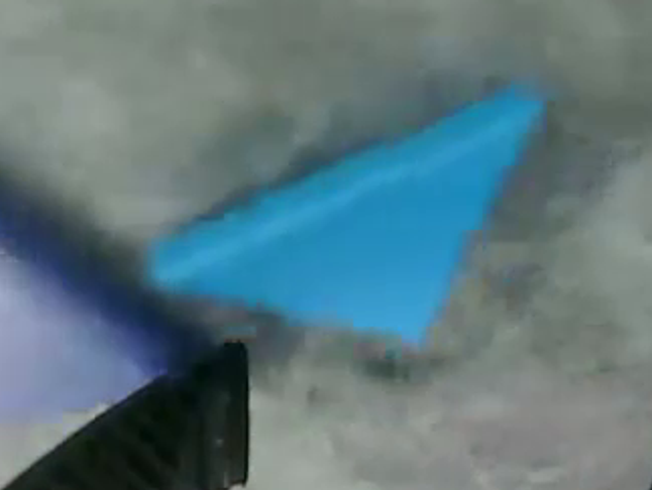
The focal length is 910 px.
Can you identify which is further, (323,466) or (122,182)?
(323,466)

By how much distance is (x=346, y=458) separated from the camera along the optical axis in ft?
0.436

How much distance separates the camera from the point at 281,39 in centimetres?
10.2

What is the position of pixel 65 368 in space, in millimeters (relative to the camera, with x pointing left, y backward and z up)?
(33, -115, -16)

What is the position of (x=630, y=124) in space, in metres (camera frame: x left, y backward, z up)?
(-0.035, -0.106, 0.014)

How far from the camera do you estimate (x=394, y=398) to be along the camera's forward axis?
0.418ft

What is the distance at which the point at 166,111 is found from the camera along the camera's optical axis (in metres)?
0.106

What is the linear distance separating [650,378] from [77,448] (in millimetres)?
75

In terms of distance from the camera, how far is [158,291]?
0.118 meters

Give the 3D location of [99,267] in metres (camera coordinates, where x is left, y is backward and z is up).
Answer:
(0.029, -0.116, -0.003)

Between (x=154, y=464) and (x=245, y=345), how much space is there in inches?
0.98

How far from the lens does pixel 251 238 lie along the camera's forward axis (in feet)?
0.348

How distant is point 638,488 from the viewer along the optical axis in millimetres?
135

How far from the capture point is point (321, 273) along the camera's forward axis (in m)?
0.109

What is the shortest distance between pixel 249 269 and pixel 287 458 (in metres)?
0.038

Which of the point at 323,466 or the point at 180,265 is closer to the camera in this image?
the point at 180,265

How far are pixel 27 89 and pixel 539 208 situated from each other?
6.3 centimetres

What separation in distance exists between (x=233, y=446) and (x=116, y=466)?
0.81 inches

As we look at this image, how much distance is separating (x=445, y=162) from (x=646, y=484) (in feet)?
0.211

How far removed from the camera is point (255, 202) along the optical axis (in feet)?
0.359

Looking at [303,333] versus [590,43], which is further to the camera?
[303,333]
